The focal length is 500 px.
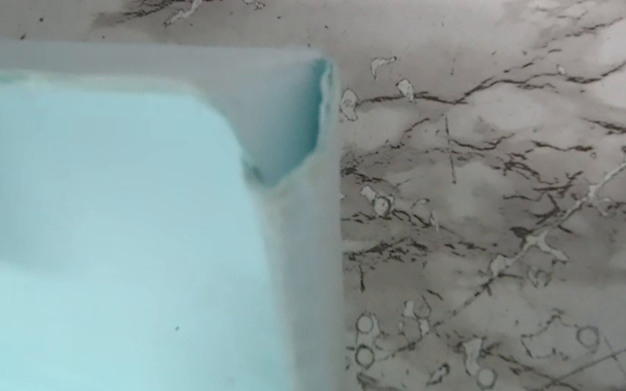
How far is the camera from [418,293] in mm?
142

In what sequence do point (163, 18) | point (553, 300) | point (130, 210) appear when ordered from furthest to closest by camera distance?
point (163, 18) > point (553, 300) > point (130, 210)

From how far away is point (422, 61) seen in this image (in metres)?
0.156

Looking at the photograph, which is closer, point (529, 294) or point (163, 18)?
point (529, 294)

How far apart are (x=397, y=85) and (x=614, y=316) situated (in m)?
0.086

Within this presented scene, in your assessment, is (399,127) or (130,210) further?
(399,127)

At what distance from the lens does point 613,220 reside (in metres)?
0.136

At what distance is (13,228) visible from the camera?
12.3cm

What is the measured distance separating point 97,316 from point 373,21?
116 millimetres

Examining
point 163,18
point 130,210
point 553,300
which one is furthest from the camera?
point 163,18

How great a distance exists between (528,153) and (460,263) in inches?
1.45

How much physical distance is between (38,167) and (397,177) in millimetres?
94

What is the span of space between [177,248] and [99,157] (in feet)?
0.083

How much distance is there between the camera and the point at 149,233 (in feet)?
0.379

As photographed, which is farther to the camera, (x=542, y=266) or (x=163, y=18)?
(x=163, y=18)

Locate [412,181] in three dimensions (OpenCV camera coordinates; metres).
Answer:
(0.030, -0.004, 0.149)

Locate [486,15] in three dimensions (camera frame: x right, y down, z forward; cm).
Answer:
(5.6, -5.4, 15.4)

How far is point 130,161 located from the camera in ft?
0.358

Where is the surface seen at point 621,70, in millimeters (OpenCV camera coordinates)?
(93, -35, 143)

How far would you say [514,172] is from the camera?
14.4 cm

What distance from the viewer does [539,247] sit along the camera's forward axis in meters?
0.138

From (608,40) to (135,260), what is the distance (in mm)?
146

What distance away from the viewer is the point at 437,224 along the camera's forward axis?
145mm
